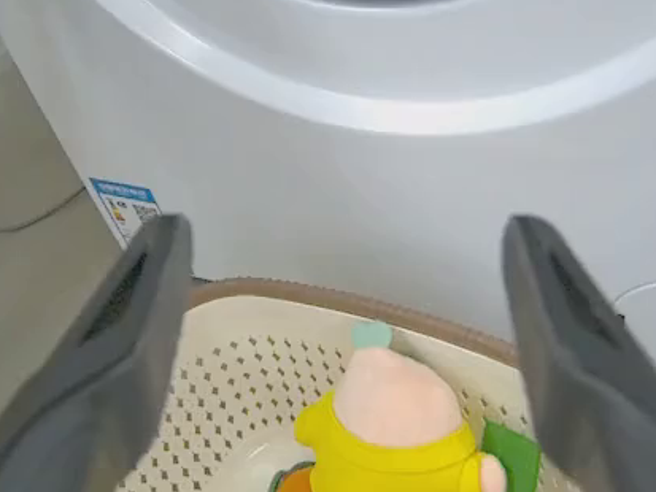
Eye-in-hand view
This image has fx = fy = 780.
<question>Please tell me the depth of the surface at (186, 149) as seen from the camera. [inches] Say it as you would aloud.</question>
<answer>twenty-three inches</answer>
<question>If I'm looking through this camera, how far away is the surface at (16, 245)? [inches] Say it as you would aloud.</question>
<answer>thirty-four inches</answer>
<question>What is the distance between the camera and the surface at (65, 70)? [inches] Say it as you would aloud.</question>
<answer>twenty-two inches</answer>
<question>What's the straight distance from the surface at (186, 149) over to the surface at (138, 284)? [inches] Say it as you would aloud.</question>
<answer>nineteen inches</answer>
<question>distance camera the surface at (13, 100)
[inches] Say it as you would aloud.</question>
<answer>forty-four inches</answer>
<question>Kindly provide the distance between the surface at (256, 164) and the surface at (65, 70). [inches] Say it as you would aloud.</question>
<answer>six inches</answer>
